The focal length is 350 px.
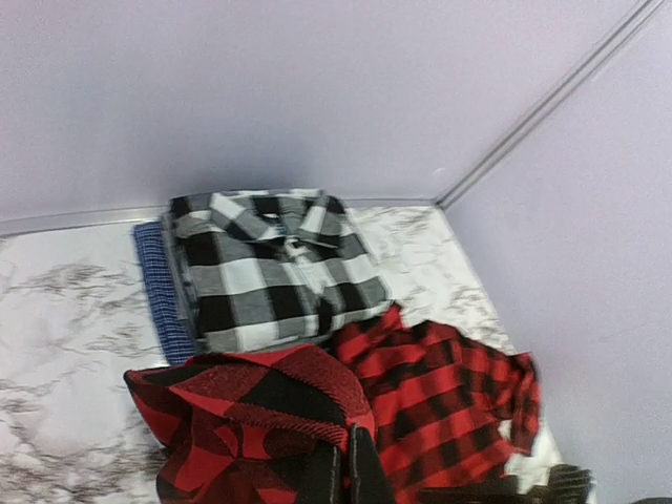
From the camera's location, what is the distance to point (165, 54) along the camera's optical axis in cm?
27.3

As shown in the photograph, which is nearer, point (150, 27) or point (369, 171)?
point (150, 27)

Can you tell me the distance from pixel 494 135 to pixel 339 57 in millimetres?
423

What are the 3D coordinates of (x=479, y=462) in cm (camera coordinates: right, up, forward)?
(21.5, -32.0, 46.8)

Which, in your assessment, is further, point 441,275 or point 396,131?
point 441,275

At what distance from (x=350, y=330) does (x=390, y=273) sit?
207 mm

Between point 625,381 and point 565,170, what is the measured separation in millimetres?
436

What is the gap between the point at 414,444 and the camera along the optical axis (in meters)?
0.440

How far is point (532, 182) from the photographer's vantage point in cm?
65.3

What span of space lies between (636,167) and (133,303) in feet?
2.670

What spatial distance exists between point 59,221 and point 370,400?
1.554ft

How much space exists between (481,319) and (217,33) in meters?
0.645

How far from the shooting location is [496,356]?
617 mm

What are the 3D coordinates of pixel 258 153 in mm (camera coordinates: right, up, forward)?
(-114, 144, 459)

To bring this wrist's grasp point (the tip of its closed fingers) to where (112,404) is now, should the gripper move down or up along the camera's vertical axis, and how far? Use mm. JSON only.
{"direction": "down", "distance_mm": 101}

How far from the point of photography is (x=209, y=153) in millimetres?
419

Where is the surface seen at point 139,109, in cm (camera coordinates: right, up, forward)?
(-21.8, 16.0, 31.3)

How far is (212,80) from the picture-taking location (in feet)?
1.072

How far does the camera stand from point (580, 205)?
57.6 centimetres

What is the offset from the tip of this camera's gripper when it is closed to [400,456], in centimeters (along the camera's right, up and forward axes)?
(7.7, -21.1, 33.0)

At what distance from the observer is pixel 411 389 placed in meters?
0.492

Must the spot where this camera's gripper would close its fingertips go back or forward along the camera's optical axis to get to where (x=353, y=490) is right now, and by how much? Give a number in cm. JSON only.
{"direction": "back", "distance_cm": 3.0}

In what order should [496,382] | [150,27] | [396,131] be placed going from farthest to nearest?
[496,382] → [396,131] → [150,27]

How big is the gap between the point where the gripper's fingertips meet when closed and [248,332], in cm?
26.3

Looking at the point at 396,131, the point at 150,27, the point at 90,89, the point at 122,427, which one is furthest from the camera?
the point at 396,131

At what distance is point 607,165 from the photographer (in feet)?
1.703

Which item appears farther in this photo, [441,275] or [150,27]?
[441,275]
